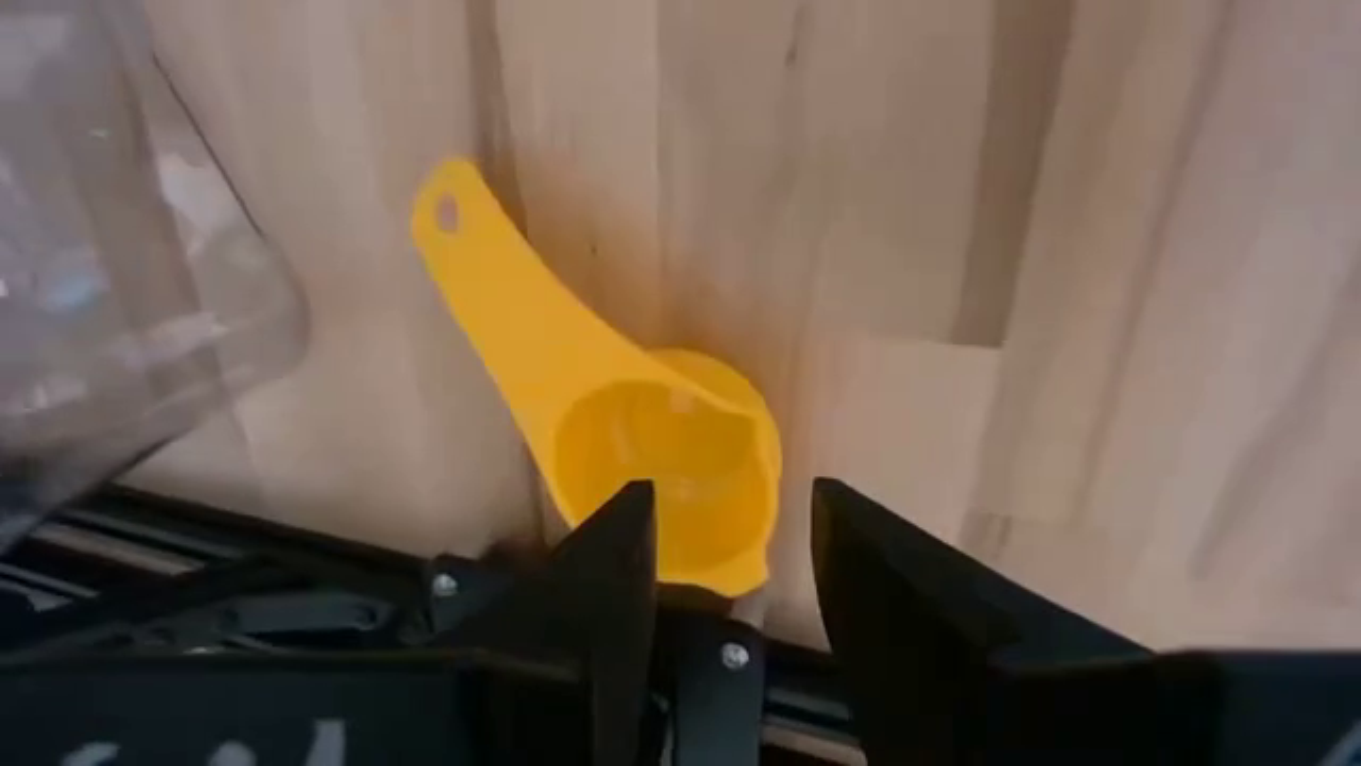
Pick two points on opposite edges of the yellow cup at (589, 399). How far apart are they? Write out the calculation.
Actual size ≈ 11.6 cm
Edges: (431, 275), (768, 539)
Apparent size = sqrt((768 - 431)^2 + (539 - 275)^2) = 428 px
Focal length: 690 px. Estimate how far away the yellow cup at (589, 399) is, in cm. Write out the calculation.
Depth = focal length * actual size / apparent size = 690 * 11.6 / 428 = 18.7 cm
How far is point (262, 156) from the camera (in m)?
0.22
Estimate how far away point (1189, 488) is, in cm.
17.8
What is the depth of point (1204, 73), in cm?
14.0
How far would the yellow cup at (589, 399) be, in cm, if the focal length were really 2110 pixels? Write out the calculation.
Depth = focal length * actual size / apparent size = 2110 * 11.6 / 428 = 57.2 cm
